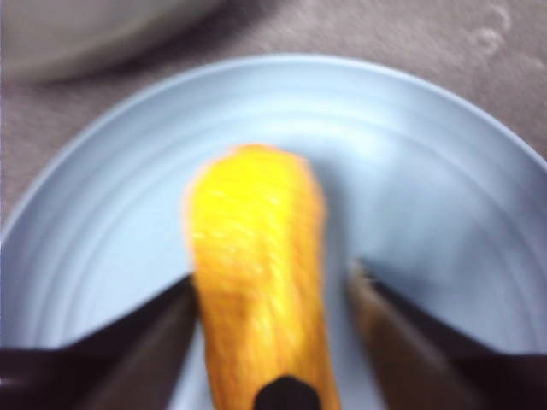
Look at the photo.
From the camera, how far is pixel (488,264) in cm? Tell me briefly.
The depth is 13cm.

Is the separation between the corn near (255,274) and the camera under 18cm? Answer yes or no.
yes

Depth reading at pixel (186,317) in cm? Tell me briefly.
It's 11cm away.

